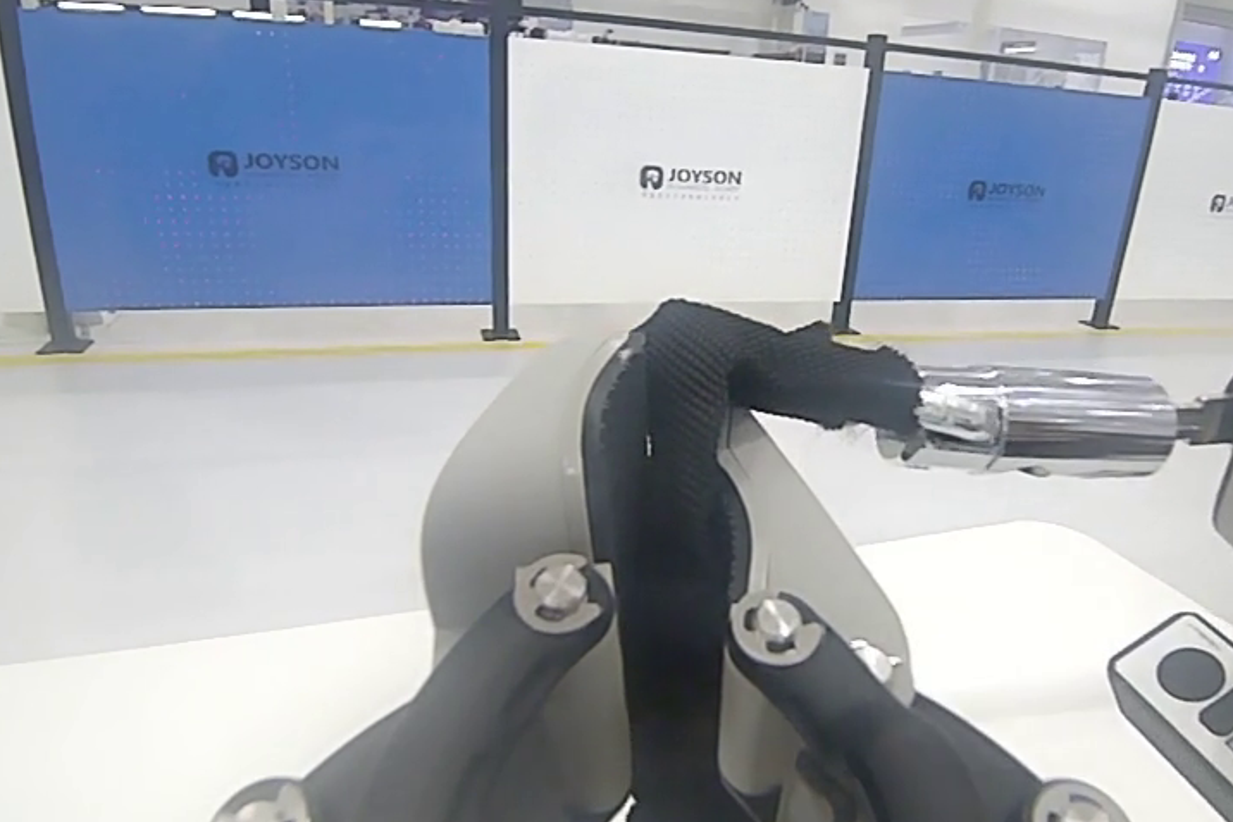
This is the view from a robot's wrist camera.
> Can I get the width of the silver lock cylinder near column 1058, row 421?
1.8cm or so.
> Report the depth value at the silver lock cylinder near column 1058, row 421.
About 14.3cm from the camera.
